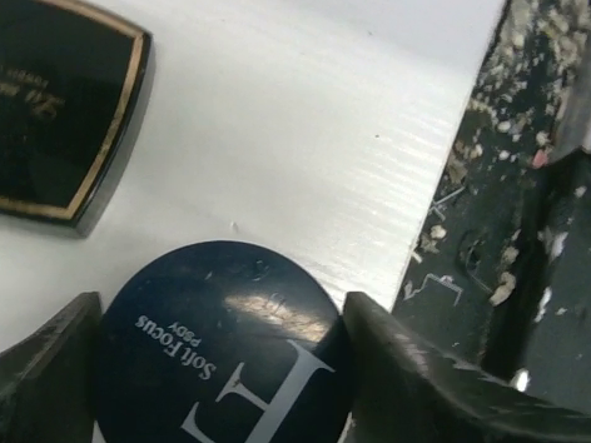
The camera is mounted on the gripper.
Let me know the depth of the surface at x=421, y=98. About 184 mm from the camera.
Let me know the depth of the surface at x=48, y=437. About 87 mm from the camera.
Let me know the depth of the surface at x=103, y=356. About 116 mm from the camera.
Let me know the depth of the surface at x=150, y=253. About 155 mm from the camera.
